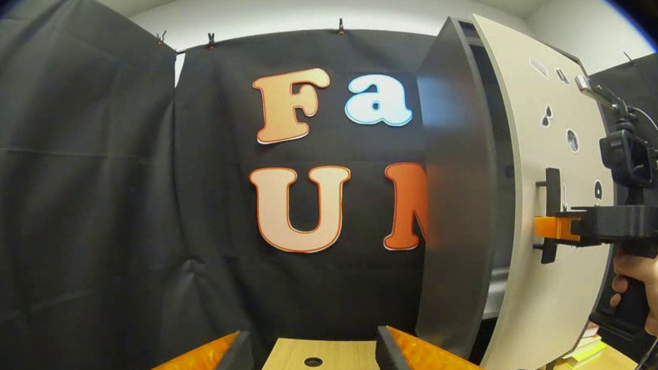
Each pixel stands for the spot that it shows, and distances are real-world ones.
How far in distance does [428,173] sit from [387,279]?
0.41m

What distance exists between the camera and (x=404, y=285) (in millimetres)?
804

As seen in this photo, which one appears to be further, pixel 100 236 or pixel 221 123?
pixel 221 123

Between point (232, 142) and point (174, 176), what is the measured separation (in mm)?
255

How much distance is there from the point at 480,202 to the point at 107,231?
0.84 m

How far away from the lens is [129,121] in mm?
647

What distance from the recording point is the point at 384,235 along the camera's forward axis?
2.733 ft

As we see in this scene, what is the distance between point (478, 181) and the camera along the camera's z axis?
40.7cm

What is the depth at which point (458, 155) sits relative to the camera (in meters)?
0.49

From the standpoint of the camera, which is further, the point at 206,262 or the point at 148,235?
the point at 206,262

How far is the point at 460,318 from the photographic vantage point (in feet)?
1.33

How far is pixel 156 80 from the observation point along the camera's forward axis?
0.79 m

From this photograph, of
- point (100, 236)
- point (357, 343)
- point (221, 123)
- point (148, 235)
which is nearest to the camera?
point (100, 236)

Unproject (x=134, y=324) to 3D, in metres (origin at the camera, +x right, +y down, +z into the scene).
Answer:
(-0.546, 0.431, 0.496)

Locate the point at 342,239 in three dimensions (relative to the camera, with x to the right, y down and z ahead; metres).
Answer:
(0.045, 0.199, 0.845)

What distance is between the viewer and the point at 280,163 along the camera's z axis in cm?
88.8

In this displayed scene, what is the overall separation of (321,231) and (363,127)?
42.8cm

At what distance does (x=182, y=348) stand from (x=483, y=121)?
1069 millimetres

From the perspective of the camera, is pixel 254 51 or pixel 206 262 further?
pixel 254 51

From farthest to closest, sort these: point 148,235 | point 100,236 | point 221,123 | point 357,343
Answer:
point 221,123, point 357,343, point 148,235, point 100,236

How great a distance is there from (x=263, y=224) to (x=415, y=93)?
78.2 centimetres

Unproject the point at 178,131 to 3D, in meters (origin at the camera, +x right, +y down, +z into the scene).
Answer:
(-0.555, -0.245, 0.868)

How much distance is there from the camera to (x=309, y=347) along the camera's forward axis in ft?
2.40
